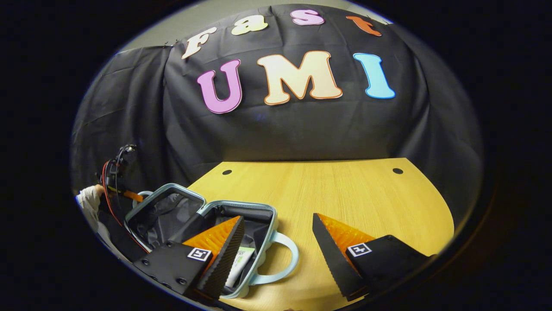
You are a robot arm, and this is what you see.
How far is the spot at (x=247, y=253) from me, looking through this camera in meters? A rough figure will do. Just the number. -> 0.26
Which is the closer of the two, the spot at (x=349, y=232) or the spot at (x=279, y=134)? -> spot at (x=349, y=232)
How far off is the spot at (x=232, y=86) from whoever took this picture in meters? A rough figure will do. Just the number. -> 0.59
